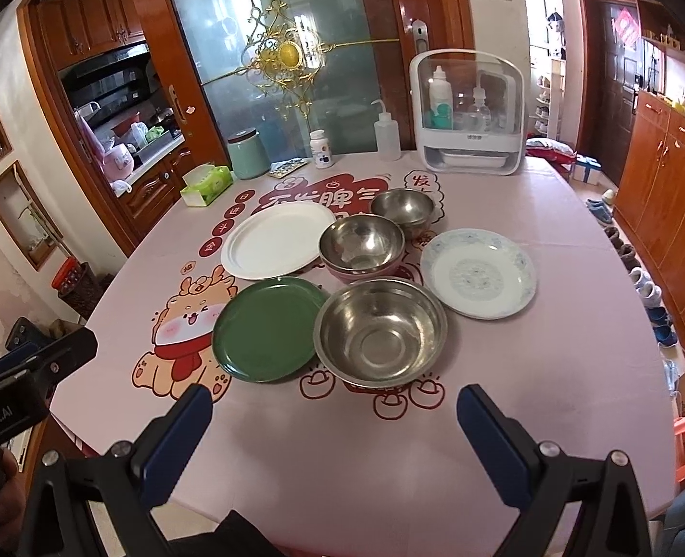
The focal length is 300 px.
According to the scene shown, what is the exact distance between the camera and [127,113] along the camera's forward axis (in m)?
1.516

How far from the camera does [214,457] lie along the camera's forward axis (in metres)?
0.285

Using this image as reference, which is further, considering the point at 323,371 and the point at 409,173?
the point at 409,173

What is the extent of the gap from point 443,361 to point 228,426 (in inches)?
11.02

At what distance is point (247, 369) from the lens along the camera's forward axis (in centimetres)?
36.2

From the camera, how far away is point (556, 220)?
0.476 m

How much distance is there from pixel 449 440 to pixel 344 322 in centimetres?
19.2

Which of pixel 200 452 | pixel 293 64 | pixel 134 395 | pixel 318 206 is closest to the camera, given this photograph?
pixel 200 452

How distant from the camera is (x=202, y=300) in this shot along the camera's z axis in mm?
479

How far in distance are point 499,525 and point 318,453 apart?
21.7 cm

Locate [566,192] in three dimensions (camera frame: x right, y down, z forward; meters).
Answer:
(0.543, -0.219, 0.537)

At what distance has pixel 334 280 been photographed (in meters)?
0.458

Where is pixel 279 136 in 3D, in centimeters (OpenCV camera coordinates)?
(-19.4, -44.8, 83.2)

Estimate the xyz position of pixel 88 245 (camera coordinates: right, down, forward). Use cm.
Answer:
(-150.4, -23.5, 125.7)

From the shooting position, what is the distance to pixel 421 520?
20.9 centimetres

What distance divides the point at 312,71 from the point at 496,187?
568 mm

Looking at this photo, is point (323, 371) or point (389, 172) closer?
point (323, 371)

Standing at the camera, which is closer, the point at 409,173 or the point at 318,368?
the point at 318,368

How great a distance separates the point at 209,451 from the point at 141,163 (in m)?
1.792

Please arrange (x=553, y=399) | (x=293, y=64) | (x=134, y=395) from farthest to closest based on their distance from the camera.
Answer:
(x=293, y=64) → (x=134, y=395) → (x=553, y=399)

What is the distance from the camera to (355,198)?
62.0cm

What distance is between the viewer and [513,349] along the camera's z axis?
32.2 centimetres

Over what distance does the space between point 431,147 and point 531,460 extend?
0.661m
